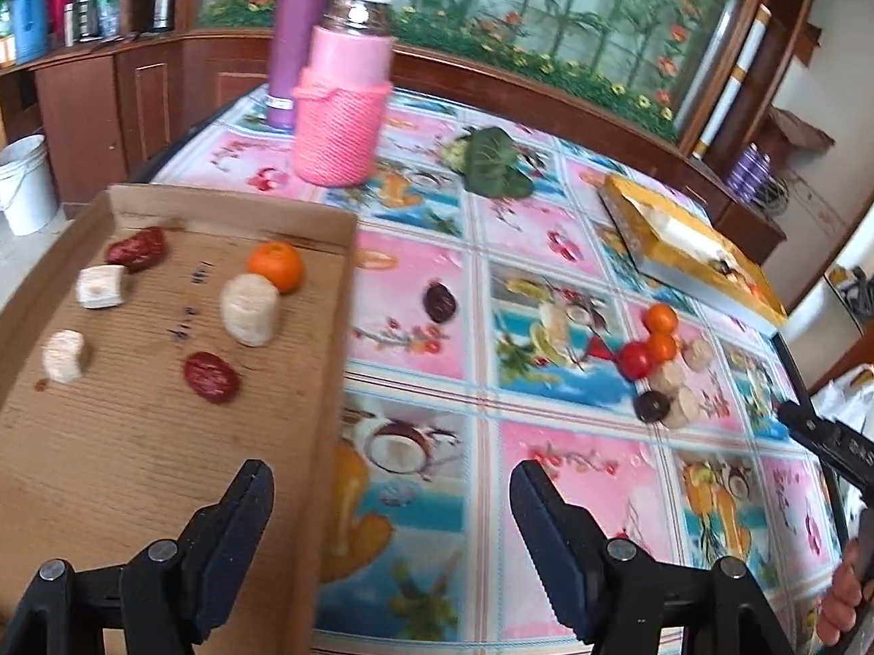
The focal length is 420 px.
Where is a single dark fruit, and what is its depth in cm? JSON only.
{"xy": [440, 300], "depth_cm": 27.1}
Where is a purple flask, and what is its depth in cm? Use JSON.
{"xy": [297, 38], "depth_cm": 34.4}
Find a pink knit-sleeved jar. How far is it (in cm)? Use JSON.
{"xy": [341, 104], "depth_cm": 28.7}
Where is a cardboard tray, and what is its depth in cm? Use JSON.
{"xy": [57, 475], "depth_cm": 15.3}
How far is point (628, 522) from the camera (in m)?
0.209
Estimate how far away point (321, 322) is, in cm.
25.3
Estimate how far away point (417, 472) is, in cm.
20.8
